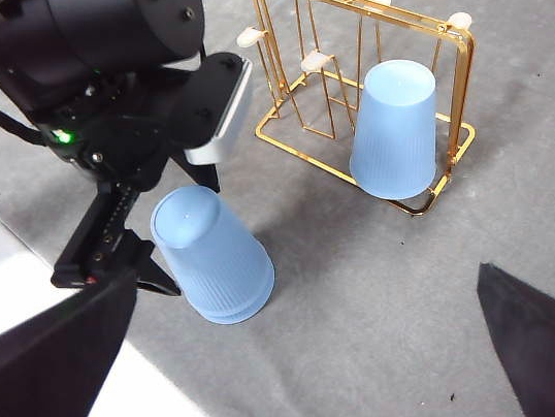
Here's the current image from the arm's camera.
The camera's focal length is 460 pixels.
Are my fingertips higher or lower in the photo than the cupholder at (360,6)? lower
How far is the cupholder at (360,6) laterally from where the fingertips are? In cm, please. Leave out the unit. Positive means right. 4.6
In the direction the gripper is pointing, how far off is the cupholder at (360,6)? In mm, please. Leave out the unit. 316
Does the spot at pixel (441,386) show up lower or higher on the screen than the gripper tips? lower
